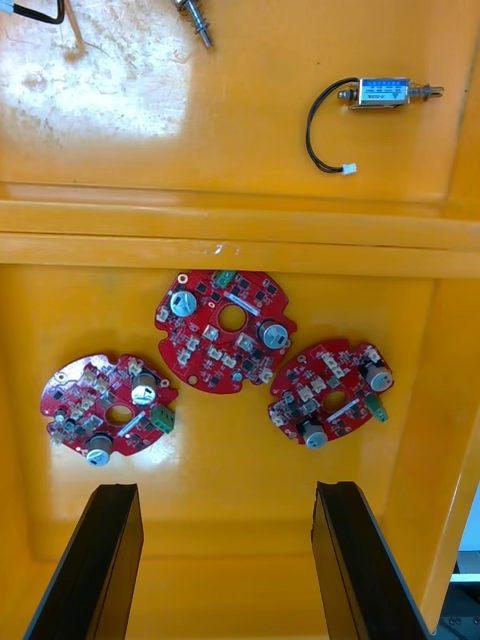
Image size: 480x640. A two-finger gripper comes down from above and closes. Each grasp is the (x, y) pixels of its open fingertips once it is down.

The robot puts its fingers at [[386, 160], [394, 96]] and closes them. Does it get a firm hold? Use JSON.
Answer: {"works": false, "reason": "finger_hits_object"}

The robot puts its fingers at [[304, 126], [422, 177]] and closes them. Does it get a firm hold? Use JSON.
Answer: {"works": false, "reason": "misses"}

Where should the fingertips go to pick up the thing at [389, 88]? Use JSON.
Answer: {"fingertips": [[387, 128], [393, 61]]}

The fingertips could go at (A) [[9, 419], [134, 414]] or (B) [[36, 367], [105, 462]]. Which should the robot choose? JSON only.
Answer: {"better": "B", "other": "slips"}

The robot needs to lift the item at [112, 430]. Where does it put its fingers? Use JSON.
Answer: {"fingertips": [[26, 381], [121, 458]]}

